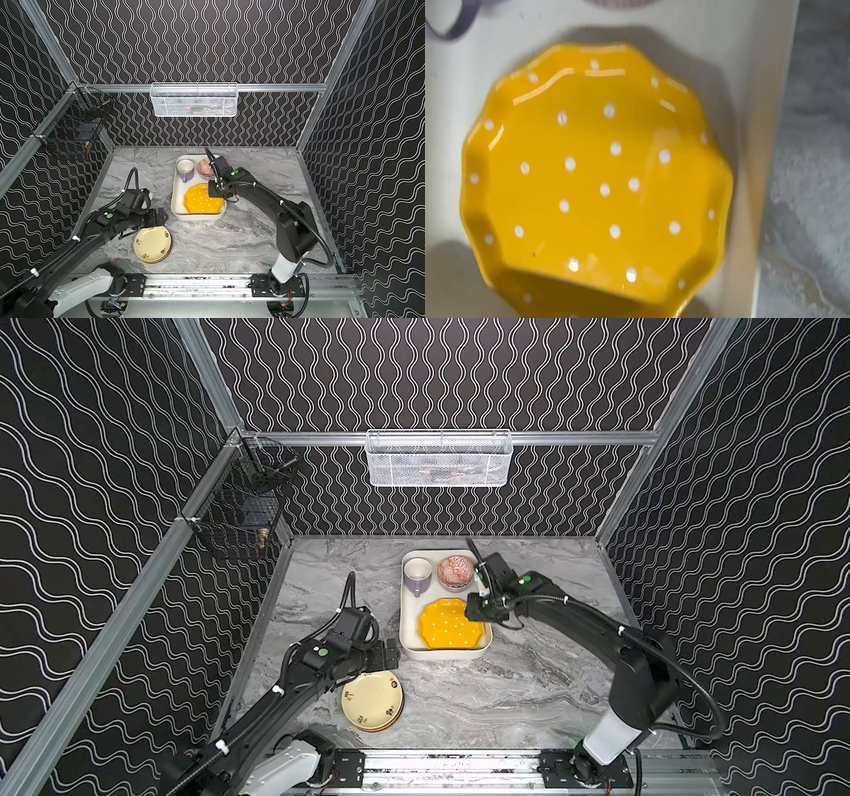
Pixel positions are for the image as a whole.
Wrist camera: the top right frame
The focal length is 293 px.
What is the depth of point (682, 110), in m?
0.186
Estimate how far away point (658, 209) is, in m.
0.203
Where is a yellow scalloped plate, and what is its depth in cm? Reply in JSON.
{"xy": [591, 196], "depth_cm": 21.5}
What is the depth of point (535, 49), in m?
0.233
